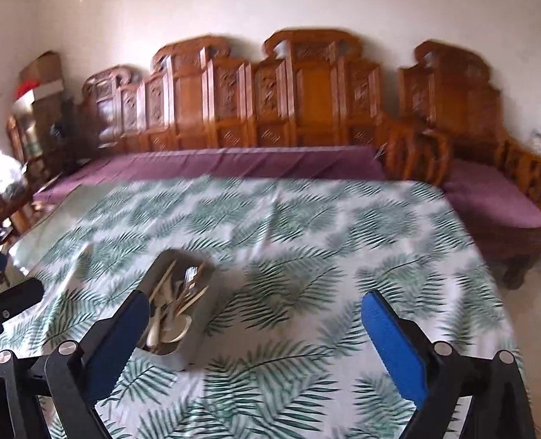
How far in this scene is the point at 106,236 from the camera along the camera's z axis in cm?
59.3

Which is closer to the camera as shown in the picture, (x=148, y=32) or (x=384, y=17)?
(x=384, y=17)

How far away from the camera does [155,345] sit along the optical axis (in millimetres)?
311

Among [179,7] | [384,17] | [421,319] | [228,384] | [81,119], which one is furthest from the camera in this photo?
[81,119]

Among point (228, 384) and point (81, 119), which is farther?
point (81, 119)

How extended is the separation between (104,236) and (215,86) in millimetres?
1059

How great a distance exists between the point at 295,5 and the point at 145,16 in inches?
36.69

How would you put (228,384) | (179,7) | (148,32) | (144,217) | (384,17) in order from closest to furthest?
(228,384)
(144,217)
(384,17)
(179,7)
(148,32)

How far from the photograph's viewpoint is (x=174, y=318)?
0.37 metres

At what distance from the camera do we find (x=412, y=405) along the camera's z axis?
0.24 m

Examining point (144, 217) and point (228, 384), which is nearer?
point (228, 384)

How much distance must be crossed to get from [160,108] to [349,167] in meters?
1.15

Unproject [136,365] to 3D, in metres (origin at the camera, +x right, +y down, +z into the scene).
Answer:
(-0.200, 0.222, 0.314)

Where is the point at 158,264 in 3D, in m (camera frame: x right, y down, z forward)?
(-0.202, 0.082, 0.441)

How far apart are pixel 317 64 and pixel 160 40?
0.96 metres

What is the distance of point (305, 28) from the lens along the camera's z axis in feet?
3.60

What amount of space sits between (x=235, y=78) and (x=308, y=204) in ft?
3.23

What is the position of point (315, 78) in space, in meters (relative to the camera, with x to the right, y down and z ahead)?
(0.238, -0.717, 1.189)

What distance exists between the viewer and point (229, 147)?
140.4 cm

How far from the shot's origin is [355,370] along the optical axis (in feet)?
0.99

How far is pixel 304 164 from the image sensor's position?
3.667 ft

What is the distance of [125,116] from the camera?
146.1 centimetres

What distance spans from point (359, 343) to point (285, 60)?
4.297 ft
